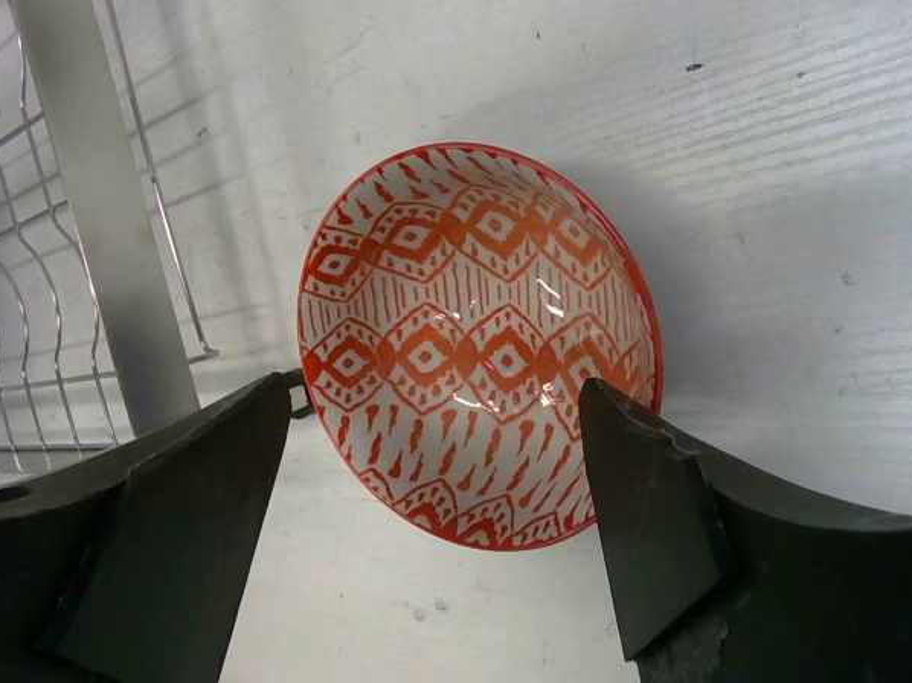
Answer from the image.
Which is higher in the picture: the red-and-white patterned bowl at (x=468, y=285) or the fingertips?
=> the red-and-white patterned bowl at (x=468, y=285)
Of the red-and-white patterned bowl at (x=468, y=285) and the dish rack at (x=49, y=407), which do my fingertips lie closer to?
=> closer: the red-and-white patterned bowl
